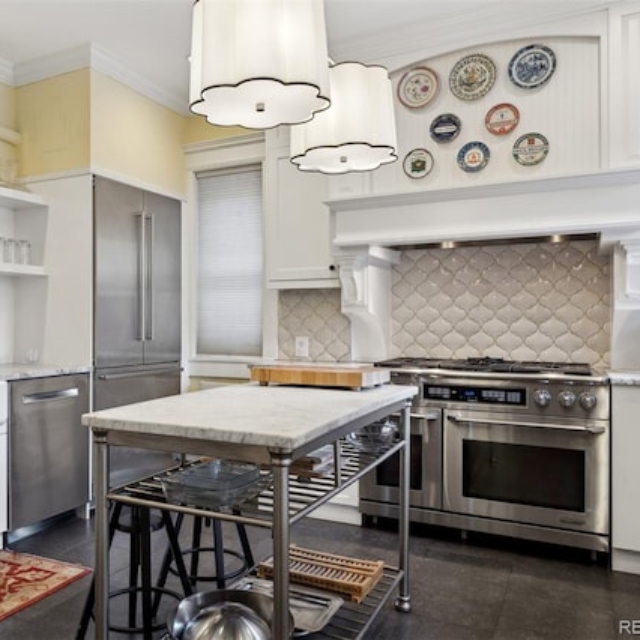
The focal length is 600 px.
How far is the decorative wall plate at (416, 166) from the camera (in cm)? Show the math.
Opposite edges: (402, 163), (433, 163)
Physical size ~ 18.8 cm
Size in pixels = 433 - 402 = 31 px
Depth = focal length * physical size / size in pixels = 600 * 18.8 / 31 = 363.9 cm
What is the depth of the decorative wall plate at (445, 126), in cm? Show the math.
Opposite edges: (429, 128), (461, 128)
Physical size ~ 18.6 cm
Size in pixels = 461 - 429 = 32 px
Depth = focal length * physical size / size in pixels = 600 * 18.6 / 32 = 348.8 cm
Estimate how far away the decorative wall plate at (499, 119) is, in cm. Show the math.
Opposite edges: (484, 119), (520, 119)
Physical size ~ 19.8 cm
Size in pixels = 520 - 484 = 36 px
Depth = focal length * physical size / size in pixels = 600 * 19.8 / 36 = 330.0 cm
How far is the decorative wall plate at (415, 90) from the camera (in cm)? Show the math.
Opposite edges: (418, 66), (418, 109)
Physical size ~ 25.9 cm
Size in pixels = 109 - 66 = 43 px
Depth = focal length * physical size / size in pixels = 600 * 25.9 / 43 = 361.4 cm
